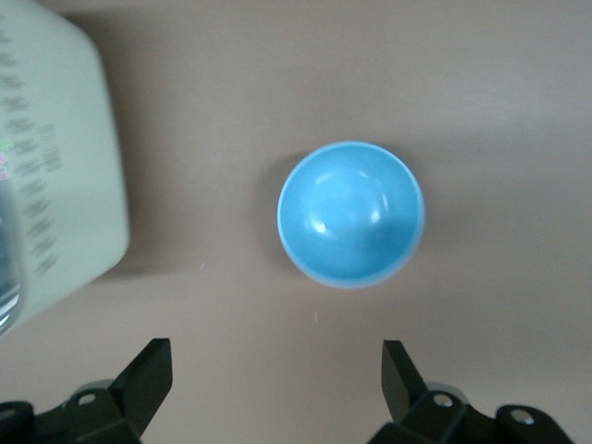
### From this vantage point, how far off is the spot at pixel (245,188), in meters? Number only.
0.379

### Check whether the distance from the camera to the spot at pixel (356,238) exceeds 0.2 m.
Yes.

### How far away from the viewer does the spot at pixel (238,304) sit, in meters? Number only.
0.402

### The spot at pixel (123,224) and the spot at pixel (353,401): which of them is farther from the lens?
spot at pixel (353,401)

